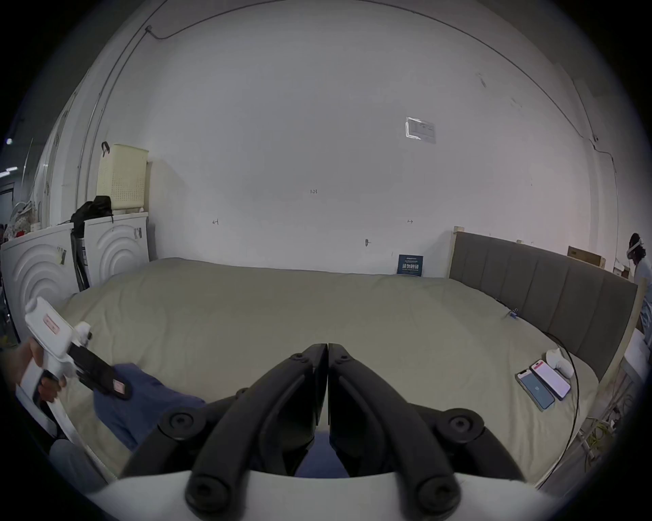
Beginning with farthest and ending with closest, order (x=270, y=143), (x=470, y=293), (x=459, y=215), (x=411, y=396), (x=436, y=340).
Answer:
(x=459, y=215), (x=270, y=143), (x=470, y=293), (x=436, y=340), (x=411, y=396)

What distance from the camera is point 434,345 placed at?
446mm

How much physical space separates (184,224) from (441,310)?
5.220 feet

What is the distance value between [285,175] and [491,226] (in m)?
1.55

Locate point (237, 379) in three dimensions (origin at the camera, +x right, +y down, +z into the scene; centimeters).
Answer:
(-17.5, 23.4, 30.9)

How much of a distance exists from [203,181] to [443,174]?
1.61 meters

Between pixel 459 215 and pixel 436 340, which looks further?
pixel 459 215

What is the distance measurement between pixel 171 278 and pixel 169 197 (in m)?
0.74

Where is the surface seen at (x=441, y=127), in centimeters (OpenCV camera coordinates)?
(80.4, -93.1, 97.7)

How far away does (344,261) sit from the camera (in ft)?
3.88

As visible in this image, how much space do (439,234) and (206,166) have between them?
162.6 cm

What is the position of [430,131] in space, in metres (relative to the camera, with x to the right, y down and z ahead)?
(0.706, -0.876, 0.988)

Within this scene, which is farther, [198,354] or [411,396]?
[198,354]

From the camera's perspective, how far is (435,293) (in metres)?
0.81

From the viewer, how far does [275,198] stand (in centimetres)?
109.4

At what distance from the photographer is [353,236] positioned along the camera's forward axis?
3.775 feet

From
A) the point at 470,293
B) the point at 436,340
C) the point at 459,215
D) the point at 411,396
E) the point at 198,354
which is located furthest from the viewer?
the point at 459,215

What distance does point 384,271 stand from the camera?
1.20m

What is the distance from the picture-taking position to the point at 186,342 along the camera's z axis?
0.38 metres

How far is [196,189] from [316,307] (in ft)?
3.75

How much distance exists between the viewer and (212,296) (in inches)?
25.50

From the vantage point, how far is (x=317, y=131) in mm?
1001

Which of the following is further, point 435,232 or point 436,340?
point 435,232
